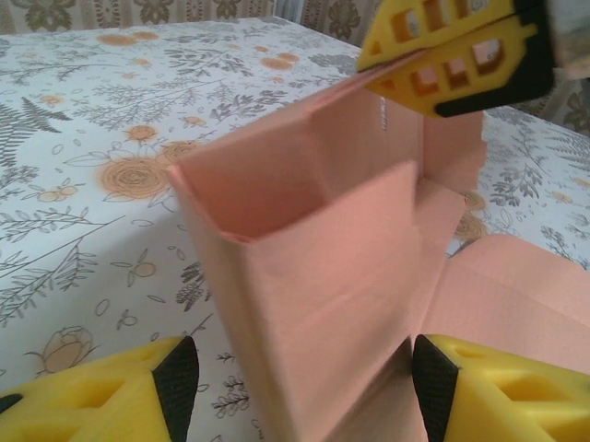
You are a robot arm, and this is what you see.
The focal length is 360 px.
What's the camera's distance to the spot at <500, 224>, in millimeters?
approx. 265 millimeters

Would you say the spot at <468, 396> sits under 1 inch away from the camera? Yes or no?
no

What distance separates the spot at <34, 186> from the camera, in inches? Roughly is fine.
approx. 8 inches

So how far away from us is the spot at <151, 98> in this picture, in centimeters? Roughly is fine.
approx. 31 centimeters

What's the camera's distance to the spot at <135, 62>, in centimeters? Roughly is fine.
approx. 36 centimeters

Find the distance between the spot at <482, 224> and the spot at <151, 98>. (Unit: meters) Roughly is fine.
approx. 0.29 meters

